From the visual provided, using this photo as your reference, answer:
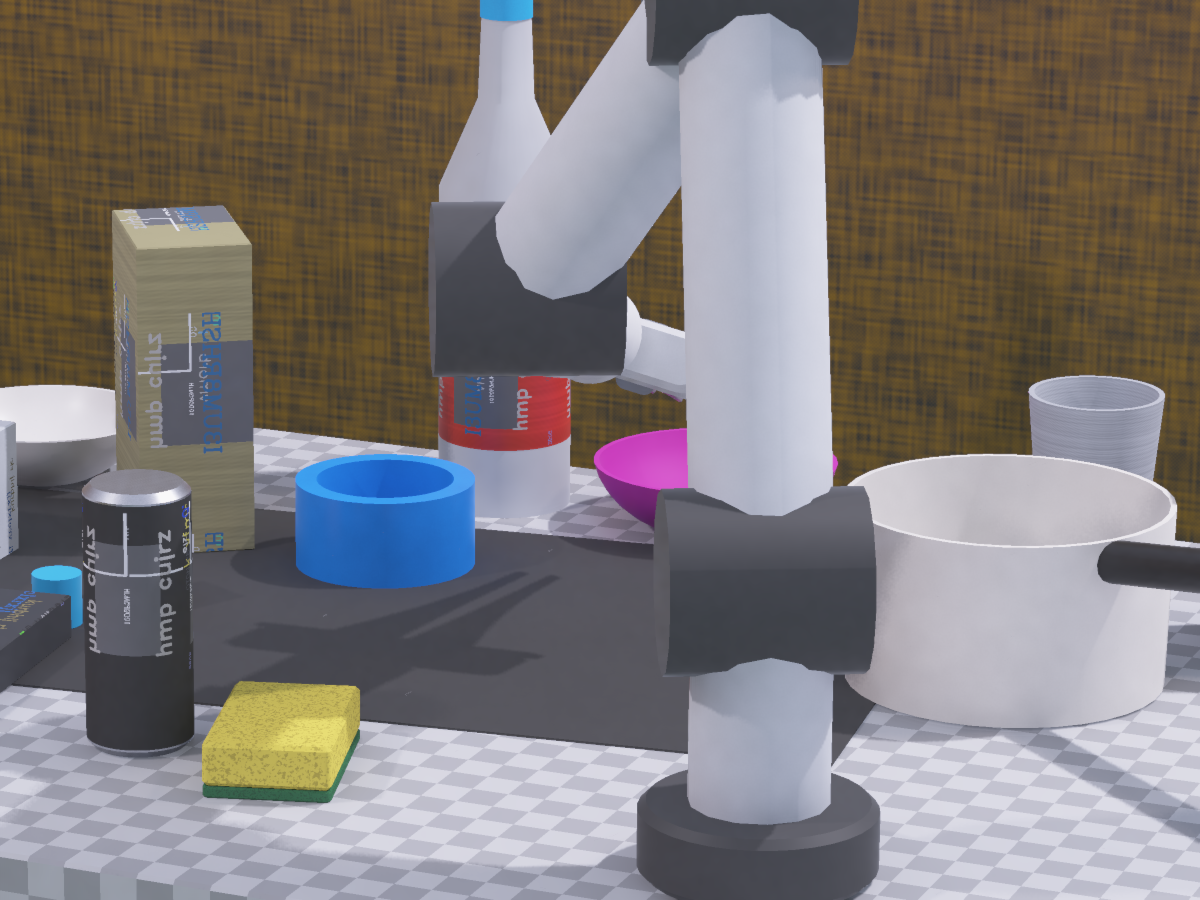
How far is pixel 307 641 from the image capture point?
254.7 centimetres

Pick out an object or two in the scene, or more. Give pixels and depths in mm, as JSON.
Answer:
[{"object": "can", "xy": [138, 612], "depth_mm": 2348}, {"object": "bowl", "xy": [60, 432], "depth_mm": 2890}]

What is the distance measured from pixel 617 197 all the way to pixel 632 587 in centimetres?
41.2

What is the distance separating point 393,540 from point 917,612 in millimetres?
342

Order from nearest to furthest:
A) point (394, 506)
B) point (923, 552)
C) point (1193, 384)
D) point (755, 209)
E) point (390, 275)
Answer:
point (755, 209) < point (923, 552) < point (394, 506) < point (1193, 384) < point (390, 275)

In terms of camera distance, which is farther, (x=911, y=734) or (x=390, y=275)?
(x=390, y=275)

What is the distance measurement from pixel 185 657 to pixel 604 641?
27.5cm

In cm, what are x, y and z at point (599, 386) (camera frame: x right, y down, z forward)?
(0.0, -4.2, 318.1)

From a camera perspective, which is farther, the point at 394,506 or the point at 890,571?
the point at 394,506

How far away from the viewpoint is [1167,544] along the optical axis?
2449mm

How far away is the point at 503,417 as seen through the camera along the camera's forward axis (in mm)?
2757

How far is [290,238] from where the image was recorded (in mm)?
3242

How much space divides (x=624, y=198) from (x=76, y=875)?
0.41 m

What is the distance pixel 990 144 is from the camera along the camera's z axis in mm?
3036

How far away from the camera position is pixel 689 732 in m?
2.21

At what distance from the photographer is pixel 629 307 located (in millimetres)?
2463

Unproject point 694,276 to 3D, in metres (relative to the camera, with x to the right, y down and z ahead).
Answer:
(0.043, -0.078, 2.191)

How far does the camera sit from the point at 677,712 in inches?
96.16
